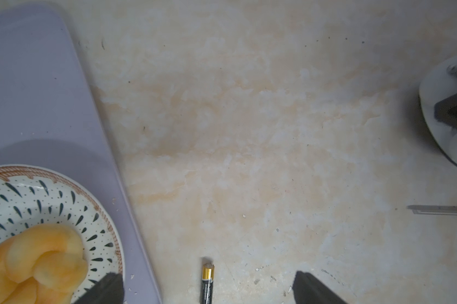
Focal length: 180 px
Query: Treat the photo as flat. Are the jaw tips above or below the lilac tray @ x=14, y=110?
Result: below
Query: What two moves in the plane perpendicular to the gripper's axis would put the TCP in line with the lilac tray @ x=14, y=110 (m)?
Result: left by 0.21, up by 0.05
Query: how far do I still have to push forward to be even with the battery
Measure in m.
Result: 0.07
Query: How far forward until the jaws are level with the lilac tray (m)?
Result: 0.15
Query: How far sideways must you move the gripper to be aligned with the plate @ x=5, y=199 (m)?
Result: left by 0.21
